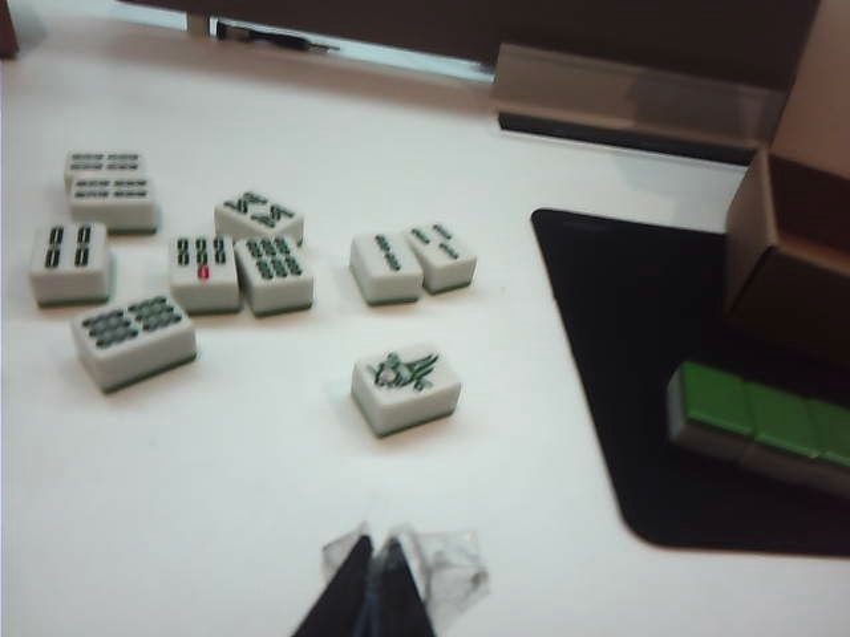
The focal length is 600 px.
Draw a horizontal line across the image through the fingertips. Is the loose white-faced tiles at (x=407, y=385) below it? no
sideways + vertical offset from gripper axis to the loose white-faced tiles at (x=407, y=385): left by 6 millimetres, down by 82 millimetres
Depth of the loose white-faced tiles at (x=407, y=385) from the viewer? 278 millimetres
